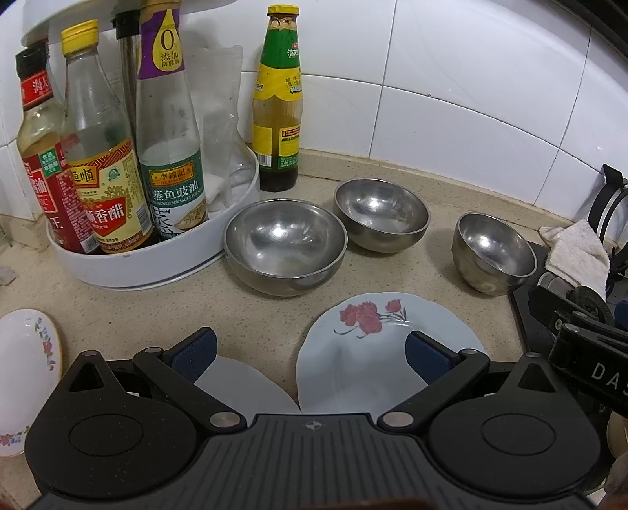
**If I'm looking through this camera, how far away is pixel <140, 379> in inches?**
It's roughly 3.2 in from the lens.

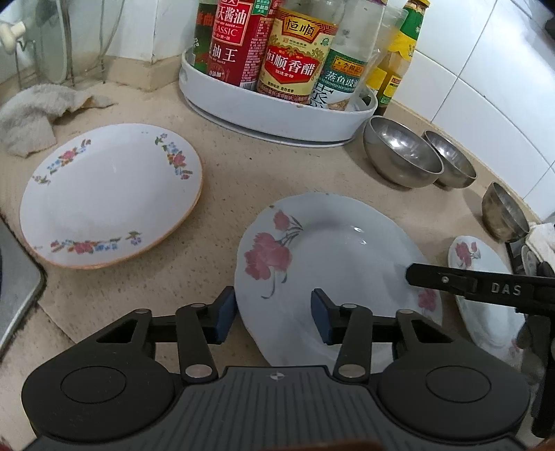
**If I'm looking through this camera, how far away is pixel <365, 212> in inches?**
It's roughly 7.9 in from the lens.

